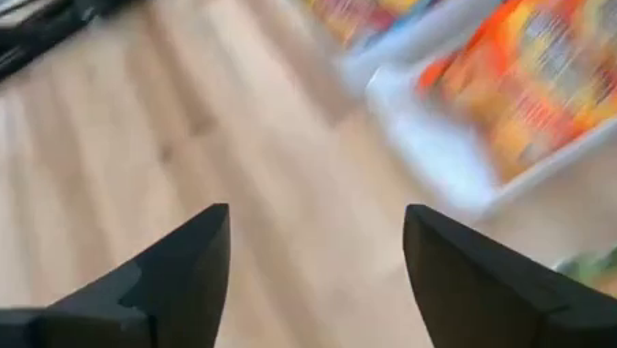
Input: Which is nearer in depth, the spot at (18, 198) or the spot at (552, 138)?
Output: the spot at (552, 138)
Input: the spot at (34, 78) vs the spot at (569, 25), which is further away
Output: the spot at (34, 78)
Input: Tell me the distance from the viewpoint to the spot at (441, 279).
Output: approximately 8.9 cm
Input: Tell me the distance between the spot at (569, 25) and the spot at (552, 138).
Output: approximately 8.6 cm
Input: Measured from the camera, is the spot at (504, 19) farther than the spot at (206, 246)?
Output: yep
Input: dist the spot at (206, 246) to the spot at (34, 78)?
Output: approximately 67.4 cm
